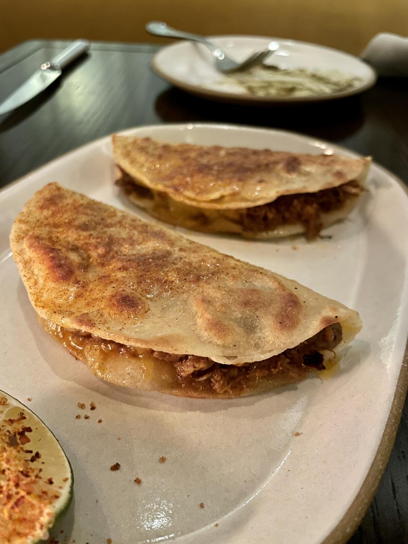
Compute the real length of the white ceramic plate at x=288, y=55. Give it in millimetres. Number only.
188
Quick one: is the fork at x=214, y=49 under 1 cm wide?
Nope
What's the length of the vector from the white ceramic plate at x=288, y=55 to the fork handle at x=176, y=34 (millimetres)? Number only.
103
